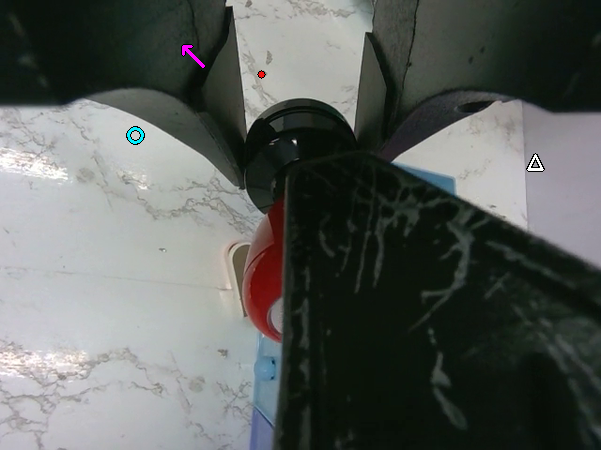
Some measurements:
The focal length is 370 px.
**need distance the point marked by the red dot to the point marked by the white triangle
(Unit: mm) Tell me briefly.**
I'd say 401mm.

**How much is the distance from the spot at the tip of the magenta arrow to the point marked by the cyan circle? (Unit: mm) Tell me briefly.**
I'd say 283mm.

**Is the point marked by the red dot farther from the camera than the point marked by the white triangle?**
no

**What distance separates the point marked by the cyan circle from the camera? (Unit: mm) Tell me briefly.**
Roughly 317mm from the viewpoint.

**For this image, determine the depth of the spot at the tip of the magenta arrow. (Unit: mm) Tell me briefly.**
64mm.

